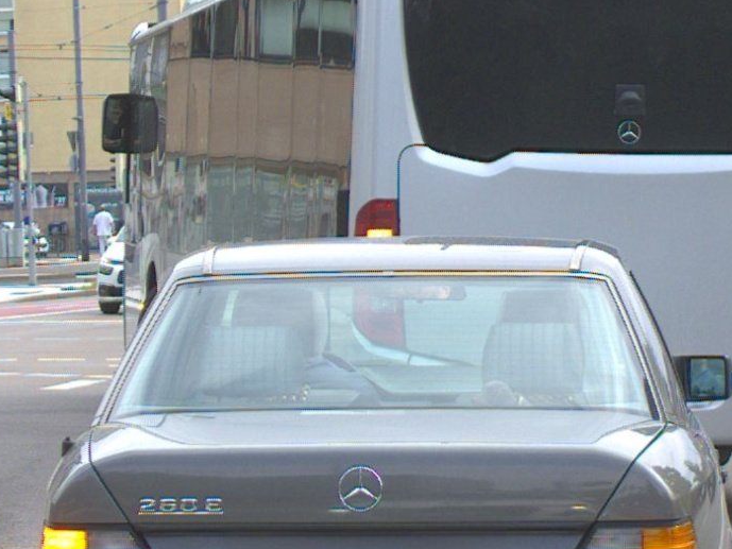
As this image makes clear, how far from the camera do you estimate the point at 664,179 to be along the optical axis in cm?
1669

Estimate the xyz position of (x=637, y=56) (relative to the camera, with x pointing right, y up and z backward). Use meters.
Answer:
(1.24, 0.99, -16.64)

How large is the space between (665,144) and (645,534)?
9.01m

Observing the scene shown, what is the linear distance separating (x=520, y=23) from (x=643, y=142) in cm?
79

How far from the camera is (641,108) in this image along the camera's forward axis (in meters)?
16.7

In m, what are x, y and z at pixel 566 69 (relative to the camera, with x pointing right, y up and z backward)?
(0.92, 0.93, -16.68)

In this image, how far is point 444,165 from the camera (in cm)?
1661

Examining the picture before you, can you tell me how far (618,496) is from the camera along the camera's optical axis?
783 centimetres

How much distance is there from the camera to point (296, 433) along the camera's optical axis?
841 cm

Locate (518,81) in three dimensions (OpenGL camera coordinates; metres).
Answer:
(0.70, 0.88, -16.68)

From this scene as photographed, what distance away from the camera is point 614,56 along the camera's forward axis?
16.7 meters

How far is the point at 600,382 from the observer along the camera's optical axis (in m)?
8.93

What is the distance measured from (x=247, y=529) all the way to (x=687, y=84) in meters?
9.12

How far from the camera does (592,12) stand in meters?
16.7

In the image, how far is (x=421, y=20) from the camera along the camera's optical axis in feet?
54.5
